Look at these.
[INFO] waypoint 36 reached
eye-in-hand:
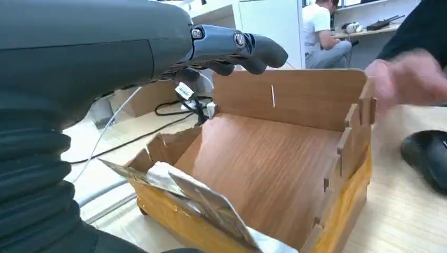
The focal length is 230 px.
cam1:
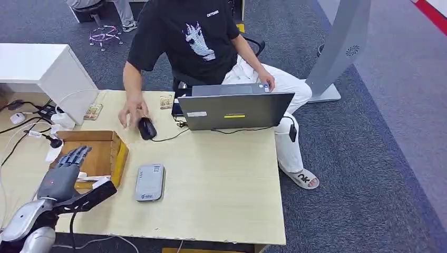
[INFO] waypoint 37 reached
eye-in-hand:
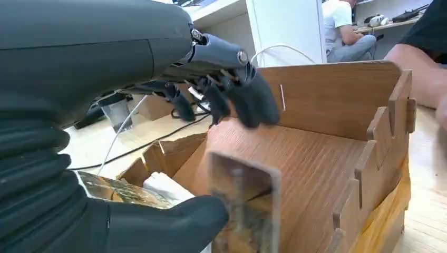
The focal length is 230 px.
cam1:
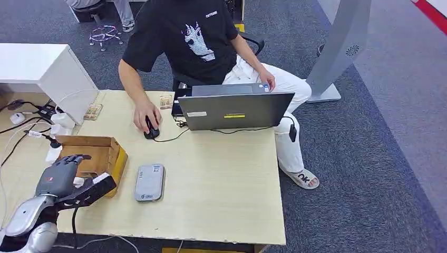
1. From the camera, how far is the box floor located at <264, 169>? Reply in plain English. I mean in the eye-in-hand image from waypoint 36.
Approximately 227 millimetres.
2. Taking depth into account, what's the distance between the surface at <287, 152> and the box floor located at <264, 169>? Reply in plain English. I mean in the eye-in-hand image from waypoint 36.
Around 29 millimetres, point to point.
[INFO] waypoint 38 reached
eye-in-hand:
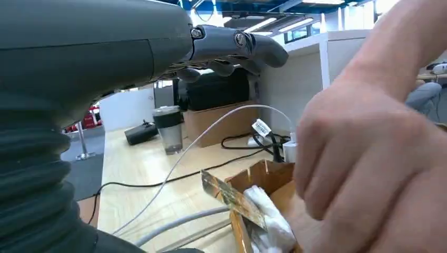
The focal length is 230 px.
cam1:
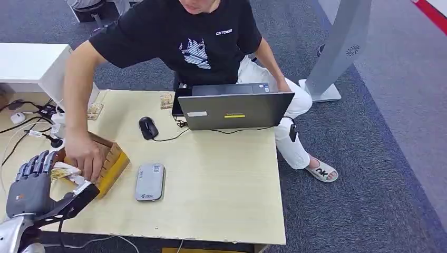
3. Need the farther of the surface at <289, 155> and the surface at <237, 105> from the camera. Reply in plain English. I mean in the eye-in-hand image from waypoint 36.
My answer is the surface at <237, 105>.
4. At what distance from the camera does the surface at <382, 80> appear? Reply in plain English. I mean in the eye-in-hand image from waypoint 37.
Around 158 millimetres.
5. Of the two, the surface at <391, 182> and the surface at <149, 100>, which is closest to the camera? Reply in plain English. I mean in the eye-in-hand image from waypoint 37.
The surface at <391, 182>, by the look of it.
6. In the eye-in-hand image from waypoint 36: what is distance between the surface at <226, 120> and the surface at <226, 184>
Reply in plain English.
About 95 millimetres.
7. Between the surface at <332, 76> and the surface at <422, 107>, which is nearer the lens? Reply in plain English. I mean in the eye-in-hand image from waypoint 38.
That's the surface at <332, 76>.
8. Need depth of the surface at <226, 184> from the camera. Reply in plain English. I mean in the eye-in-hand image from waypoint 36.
Roughly 232 millimetres.
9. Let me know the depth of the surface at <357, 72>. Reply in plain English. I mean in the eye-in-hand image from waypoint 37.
167 millimetres from the camera.
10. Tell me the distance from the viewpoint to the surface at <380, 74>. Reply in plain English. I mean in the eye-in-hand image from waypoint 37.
Looks like 157 millimetres.
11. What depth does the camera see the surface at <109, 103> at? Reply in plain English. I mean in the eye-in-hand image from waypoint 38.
The depth is 1352 millimetres.
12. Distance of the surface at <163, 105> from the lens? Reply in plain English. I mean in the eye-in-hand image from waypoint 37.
705 millimetres, roughly.
